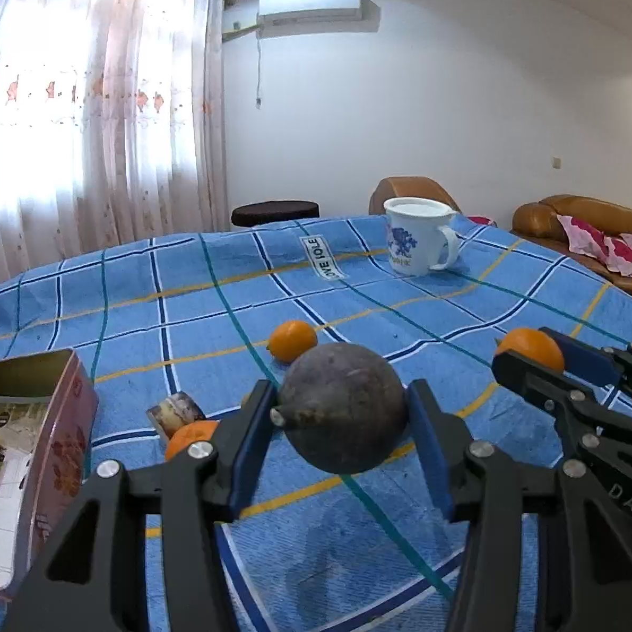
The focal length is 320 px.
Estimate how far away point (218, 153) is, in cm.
211.3
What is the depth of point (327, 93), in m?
2.116
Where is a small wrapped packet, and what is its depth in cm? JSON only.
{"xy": [174, 412], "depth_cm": 16.6}
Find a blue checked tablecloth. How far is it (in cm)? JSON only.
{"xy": [192, 303], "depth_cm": 36.2}
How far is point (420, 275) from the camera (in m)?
0.462
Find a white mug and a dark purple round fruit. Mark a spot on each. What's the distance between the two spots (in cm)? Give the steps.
White mug: pixel (418, 242), depth ≈ 42.9 cm
Dark purple round fruit: pixel (344, 409), depth ≈ 9.7 cm
Gap in the image plane ≈ 15.7 cm
Depth gap = 42.9 − 9.7 = 33.2 cm
Straight-line distance = √(gap in the image plane² + depth gap²) = √(15.7² + 33.2²) = 36.7 cm
